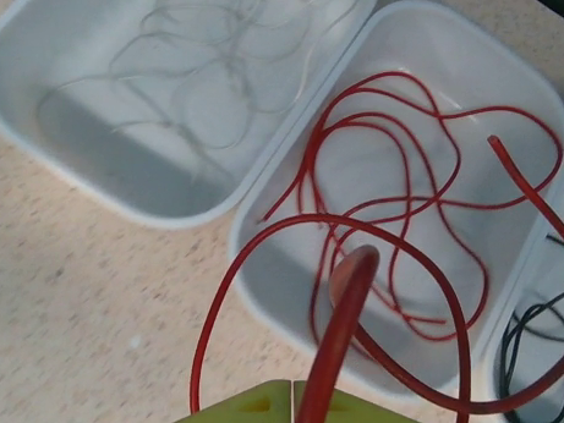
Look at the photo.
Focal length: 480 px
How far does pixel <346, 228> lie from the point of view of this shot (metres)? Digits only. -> 0.34
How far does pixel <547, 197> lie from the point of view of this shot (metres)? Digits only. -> 0.31
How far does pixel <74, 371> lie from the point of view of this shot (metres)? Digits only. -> 0.29
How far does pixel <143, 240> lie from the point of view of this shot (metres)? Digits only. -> 0.31
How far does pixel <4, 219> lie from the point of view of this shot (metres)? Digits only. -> 0.30
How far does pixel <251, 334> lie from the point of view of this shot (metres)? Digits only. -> 0.31
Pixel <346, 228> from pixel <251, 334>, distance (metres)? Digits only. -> 0.10
